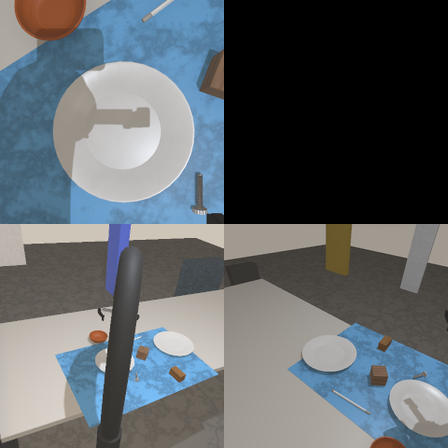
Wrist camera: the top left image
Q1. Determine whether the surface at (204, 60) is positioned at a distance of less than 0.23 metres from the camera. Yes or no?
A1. no

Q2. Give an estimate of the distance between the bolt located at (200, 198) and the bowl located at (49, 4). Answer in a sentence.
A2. The bolt located at (200, 198) and the bowl located at (49, 4) are 0.35 metres apart.

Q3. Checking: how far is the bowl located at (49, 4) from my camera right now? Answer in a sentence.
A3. In this image, the depth of the bowl located at (49, 4) is roughly 0.39 metres.

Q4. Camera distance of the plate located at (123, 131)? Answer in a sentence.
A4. From the lens, the plate located at (123, 131) is about 0.38 metres away.

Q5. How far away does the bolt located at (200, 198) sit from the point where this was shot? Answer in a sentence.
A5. Measured from the camera, the bolt located at (200, 198) is 0.36 metres away.

